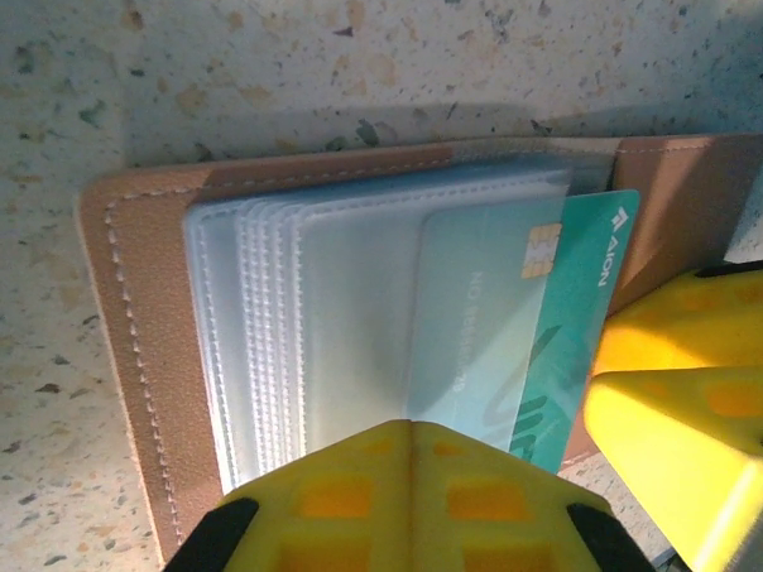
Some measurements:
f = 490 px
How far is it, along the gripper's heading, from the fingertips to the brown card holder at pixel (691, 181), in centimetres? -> Close to 5.6 cm.
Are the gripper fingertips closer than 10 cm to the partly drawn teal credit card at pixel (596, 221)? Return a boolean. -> true
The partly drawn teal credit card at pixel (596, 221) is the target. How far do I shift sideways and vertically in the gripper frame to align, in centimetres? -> Shift 3.9 cm to the right and 3.5 cm up.
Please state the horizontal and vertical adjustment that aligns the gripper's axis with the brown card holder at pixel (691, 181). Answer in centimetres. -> To center the brown card holder at pixel (691, 181) on the tool axis, the gripper moves 7.2 cm to the right and 3.6 cm up.
